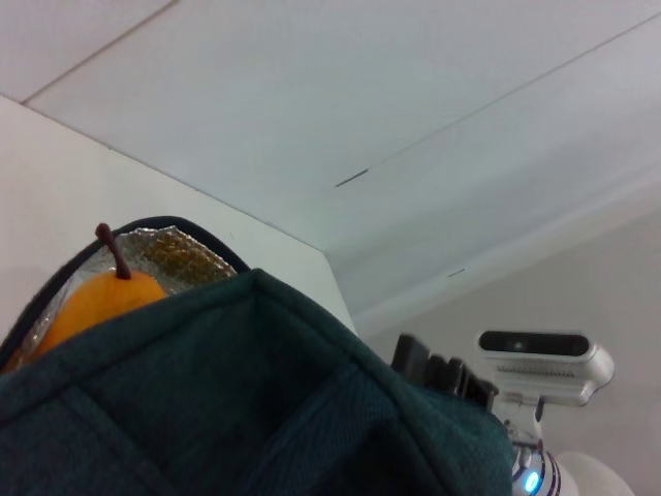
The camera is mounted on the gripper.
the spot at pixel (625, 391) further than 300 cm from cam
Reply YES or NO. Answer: NO
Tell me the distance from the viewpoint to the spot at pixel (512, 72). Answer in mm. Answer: Maybe 638 mm.
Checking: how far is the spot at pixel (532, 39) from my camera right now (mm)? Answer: Depth: 593 mm.
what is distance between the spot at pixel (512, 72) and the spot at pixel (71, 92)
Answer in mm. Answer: My estimate is 418 mm.
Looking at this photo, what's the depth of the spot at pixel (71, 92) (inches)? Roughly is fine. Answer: I'd say 18 in.
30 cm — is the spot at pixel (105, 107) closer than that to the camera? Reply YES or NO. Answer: NO
